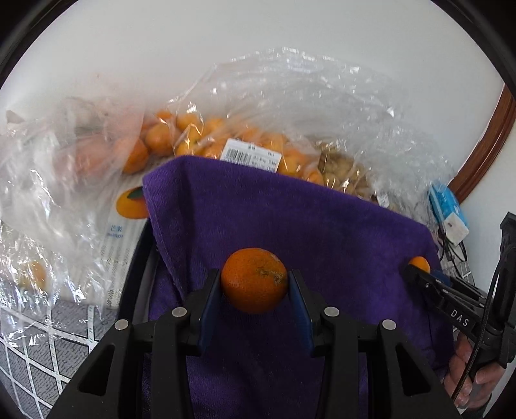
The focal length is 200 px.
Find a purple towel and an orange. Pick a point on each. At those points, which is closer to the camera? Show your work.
Purple towel: pixel (290, 226), depth: about 17.7 cm
Orange: pixel (253, 279), depth: about 10.1 cm
Comparison: 10.1 < 17.7
Closer: orange
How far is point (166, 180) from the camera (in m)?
0.135
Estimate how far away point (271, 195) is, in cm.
17.1
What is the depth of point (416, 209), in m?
0.273
